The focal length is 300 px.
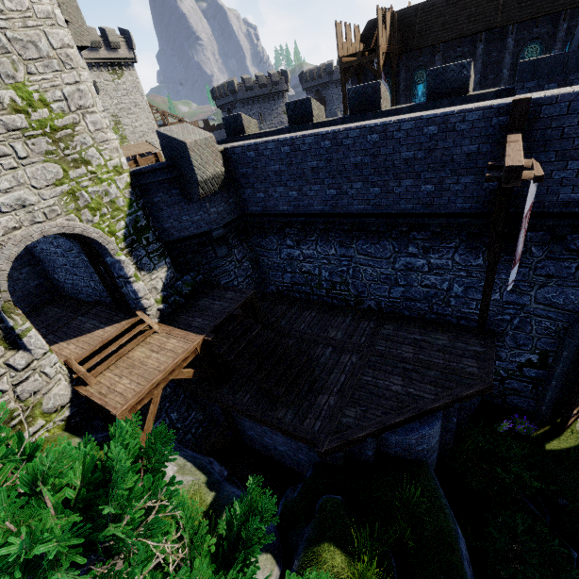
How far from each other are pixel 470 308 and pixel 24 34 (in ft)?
48.5

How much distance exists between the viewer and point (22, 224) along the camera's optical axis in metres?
7.83

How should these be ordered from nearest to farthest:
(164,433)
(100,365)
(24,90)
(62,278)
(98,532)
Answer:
(98,532), (164,433), (24,90), (100,365), (62,278)

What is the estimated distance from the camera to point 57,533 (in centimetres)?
177

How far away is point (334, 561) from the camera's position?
250 inches

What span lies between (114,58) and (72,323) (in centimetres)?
4253

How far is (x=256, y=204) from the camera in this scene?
1218 centimetres

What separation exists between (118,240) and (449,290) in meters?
11.3

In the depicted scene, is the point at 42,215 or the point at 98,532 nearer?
the point at 98,532

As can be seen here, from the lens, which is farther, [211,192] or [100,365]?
[211,192]

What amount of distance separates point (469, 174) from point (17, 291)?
1857 cm

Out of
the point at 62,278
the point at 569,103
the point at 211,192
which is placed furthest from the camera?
the point at 62,278

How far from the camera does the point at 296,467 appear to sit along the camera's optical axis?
36.7 ft

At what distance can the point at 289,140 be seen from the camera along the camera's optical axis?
10.1 meters

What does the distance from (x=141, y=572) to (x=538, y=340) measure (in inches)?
470

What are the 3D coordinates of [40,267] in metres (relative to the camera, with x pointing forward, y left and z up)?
(14.57, 11.99, 1.07)

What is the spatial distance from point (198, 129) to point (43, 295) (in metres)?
11.5

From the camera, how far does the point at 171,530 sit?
15.1ft

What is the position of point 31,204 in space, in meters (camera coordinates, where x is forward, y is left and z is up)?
(7.94, 6.74, 2.23)

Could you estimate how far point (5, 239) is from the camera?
299 inches

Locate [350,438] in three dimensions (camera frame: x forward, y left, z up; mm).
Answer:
(8141, -1657, -4031)

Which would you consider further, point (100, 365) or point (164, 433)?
point (100, 365)

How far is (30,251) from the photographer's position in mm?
14193
